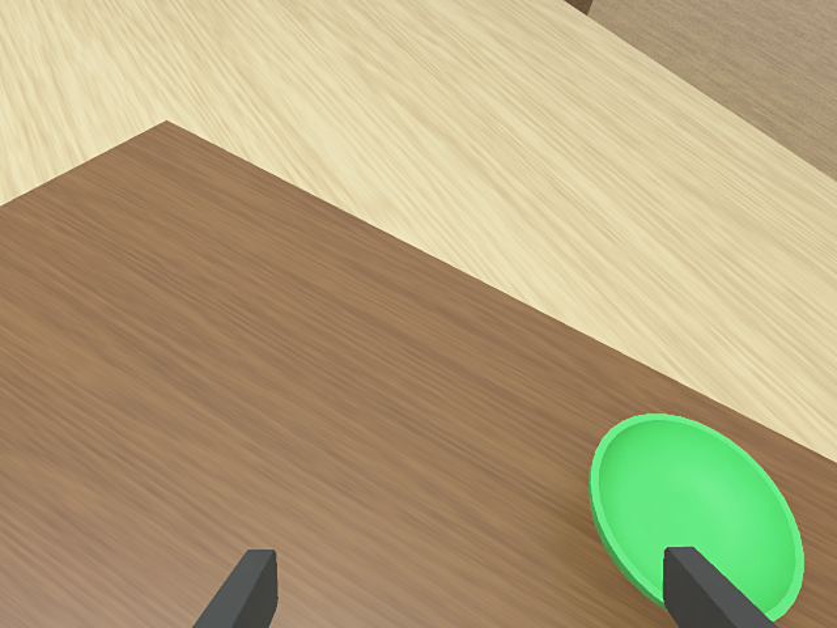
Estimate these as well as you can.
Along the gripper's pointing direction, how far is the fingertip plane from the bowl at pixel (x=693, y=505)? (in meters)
0.094 m.
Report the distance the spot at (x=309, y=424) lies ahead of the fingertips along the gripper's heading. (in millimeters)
94 mm.
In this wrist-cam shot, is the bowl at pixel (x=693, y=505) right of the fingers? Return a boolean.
True
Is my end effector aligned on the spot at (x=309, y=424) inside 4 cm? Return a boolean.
False
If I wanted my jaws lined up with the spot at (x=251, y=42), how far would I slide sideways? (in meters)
Left 0.145 m.
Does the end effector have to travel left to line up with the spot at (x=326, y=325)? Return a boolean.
True
